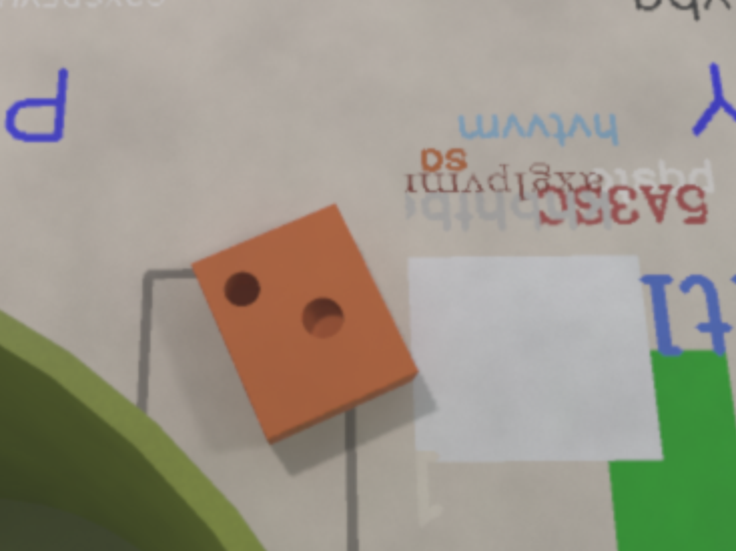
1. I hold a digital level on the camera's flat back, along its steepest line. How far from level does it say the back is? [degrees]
18
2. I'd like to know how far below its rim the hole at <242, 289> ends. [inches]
0.6
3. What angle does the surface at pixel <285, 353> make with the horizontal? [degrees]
0
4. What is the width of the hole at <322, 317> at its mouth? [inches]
0.6
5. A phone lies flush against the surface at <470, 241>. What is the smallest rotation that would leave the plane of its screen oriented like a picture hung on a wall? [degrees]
90
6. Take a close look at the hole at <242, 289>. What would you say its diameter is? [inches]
0.5
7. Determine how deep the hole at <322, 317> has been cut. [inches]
0.3
